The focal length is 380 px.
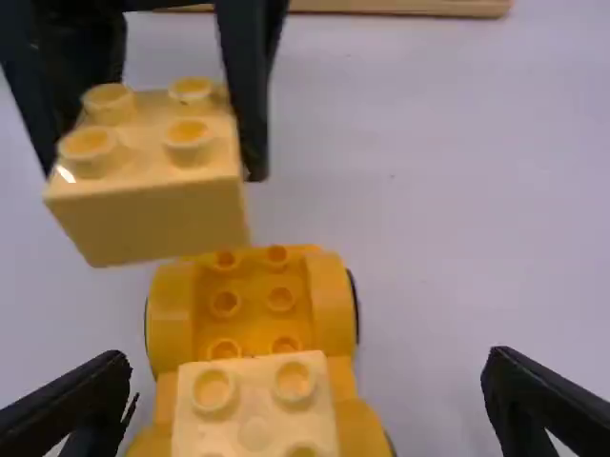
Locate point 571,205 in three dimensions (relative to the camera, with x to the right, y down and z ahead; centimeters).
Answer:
(13.2, -1.4, 18.5)

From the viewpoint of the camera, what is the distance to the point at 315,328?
0.102 meters

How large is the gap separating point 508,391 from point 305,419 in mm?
47

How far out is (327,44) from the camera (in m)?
0.311

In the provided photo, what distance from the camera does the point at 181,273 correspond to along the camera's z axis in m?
0.108

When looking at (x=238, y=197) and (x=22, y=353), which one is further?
(x=22, y=353)

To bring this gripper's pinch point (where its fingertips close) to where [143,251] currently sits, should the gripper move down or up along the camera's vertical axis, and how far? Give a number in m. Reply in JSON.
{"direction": "up", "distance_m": 0.031}

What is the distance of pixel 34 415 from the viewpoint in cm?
6.4

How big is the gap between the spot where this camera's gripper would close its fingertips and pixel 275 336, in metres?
0.013

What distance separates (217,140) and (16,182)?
0.165 m

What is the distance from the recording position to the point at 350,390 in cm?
8.6

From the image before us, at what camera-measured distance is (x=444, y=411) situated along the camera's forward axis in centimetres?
11.5

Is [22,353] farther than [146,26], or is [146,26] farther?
[146,26]

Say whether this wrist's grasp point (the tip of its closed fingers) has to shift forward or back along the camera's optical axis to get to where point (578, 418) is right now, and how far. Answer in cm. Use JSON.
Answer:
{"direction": "back", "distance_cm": 3.2}

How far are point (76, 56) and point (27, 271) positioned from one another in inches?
3.63

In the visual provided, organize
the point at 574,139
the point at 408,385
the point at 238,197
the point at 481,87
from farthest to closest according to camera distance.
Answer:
the point at 481,87 → the point at 574,139 → the point at 408,385 → the point at 238,197

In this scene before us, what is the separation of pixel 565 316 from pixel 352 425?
10.9cm

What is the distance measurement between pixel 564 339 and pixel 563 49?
0.313m

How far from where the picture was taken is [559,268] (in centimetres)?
15.6

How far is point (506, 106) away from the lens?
25.3cm

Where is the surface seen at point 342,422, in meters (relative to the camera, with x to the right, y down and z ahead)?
(0.008, 0.040, 0.078)

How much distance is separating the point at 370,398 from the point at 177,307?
65 mm

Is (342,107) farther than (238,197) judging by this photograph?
Yes

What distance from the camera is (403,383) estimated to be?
0.121m

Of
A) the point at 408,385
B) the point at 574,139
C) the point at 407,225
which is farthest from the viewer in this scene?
the point at 574,139

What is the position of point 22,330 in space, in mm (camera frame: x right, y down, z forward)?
(-97, 34, 127)

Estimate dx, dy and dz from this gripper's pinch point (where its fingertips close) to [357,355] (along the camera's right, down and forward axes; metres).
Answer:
(0.017, 0.007, 0.031)
